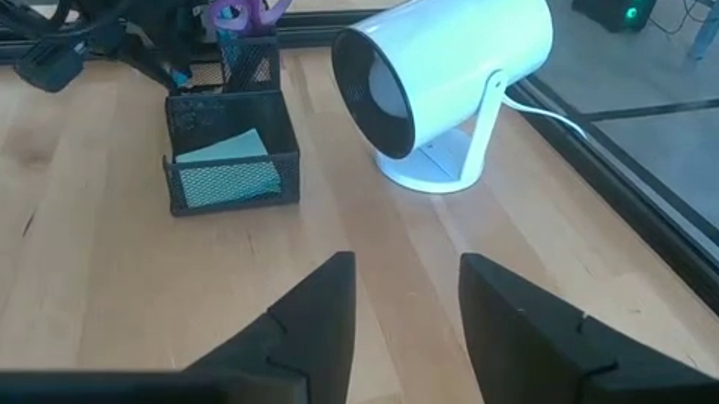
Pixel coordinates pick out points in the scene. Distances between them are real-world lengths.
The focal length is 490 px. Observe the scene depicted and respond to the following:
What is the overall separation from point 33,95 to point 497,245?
1.601 feet

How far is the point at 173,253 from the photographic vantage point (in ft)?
1.165

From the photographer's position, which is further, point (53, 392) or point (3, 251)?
point (3, 251)

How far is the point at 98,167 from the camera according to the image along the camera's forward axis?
0.424m

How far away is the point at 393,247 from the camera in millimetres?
375

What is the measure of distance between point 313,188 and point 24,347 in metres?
0.232

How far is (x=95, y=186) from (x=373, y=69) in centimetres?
25.0

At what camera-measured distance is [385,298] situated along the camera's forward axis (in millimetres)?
338

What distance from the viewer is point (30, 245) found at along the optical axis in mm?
352

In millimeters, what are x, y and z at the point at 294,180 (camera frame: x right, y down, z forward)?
(-52, -17, 390)

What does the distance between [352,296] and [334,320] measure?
0.063ft

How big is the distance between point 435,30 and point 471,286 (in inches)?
11.23

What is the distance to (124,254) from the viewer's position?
0.351 m

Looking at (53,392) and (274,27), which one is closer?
(53,392)

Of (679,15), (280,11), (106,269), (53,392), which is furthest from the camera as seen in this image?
(679,15)

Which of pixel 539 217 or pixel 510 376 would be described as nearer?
pixel 510 376

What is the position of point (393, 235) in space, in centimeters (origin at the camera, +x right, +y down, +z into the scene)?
(2.6, 2.6, 38.5)

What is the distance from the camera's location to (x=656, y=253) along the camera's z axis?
38.8 centimetres

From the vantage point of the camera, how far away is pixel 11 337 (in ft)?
0.966

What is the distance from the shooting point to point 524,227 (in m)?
0.402

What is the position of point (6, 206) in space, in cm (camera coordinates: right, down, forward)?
(-27.8, 0.4, 38.0)

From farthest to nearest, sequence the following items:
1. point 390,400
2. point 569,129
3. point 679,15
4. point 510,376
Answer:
point 679,15
point 569,129
point 390,400
point 510,376

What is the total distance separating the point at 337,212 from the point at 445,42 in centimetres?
15.5
